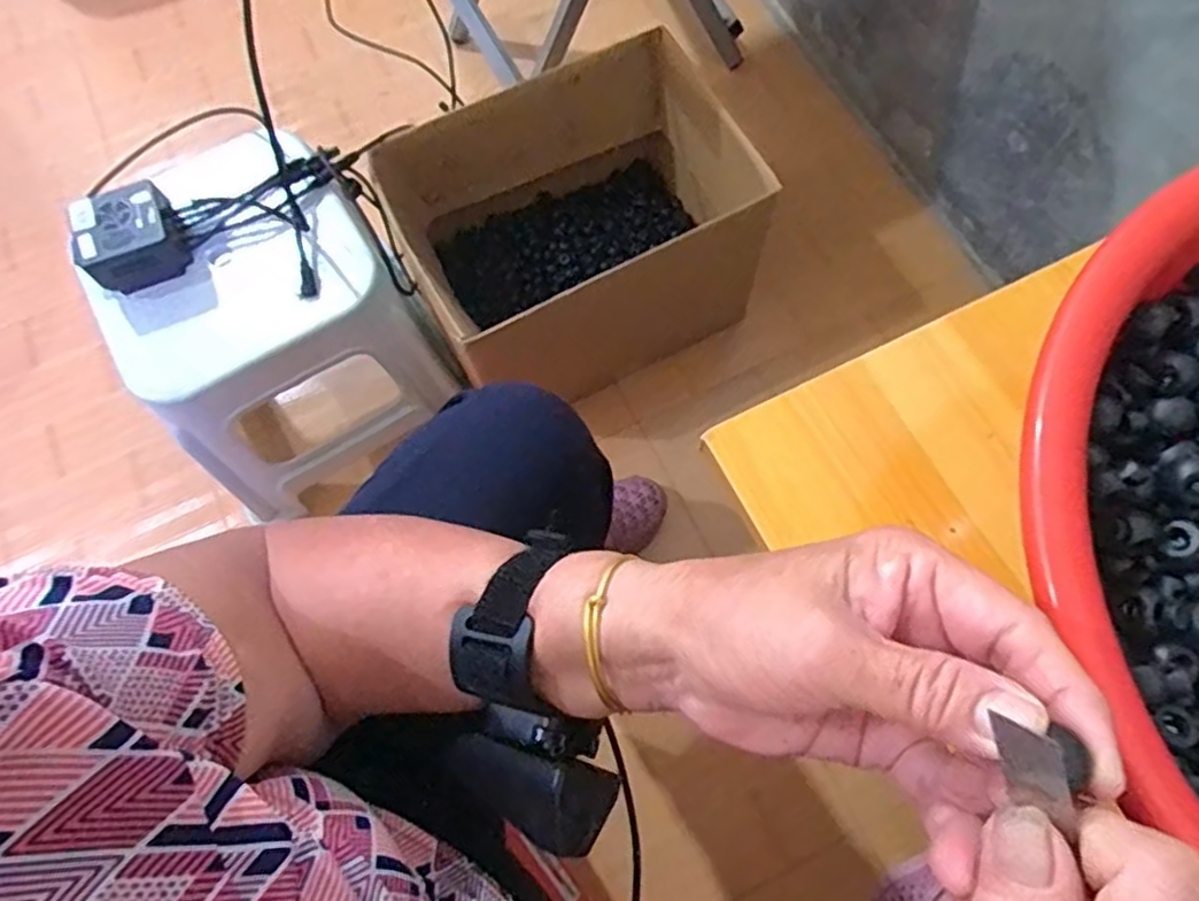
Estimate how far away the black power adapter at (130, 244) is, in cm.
67.1
